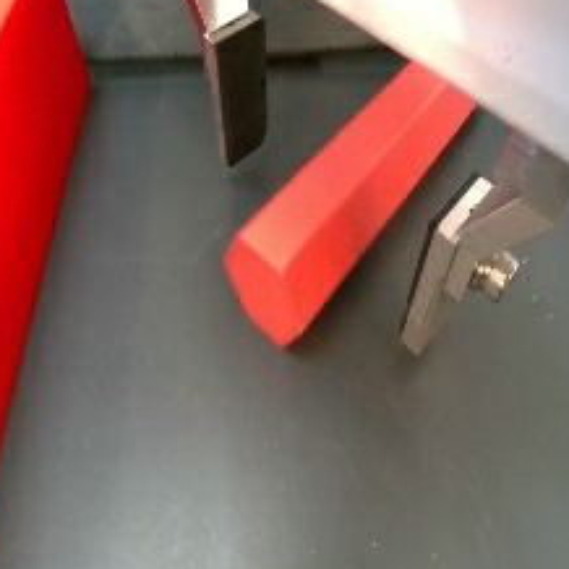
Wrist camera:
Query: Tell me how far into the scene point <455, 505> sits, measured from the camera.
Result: About 11.2 cm
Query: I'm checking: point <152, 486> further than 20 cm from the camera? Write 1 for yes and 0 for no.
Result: 0
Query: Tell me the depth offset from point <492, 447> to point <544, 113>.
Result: About -5.6 cm
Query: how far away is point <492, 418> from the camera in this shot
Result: About 12.4 cm
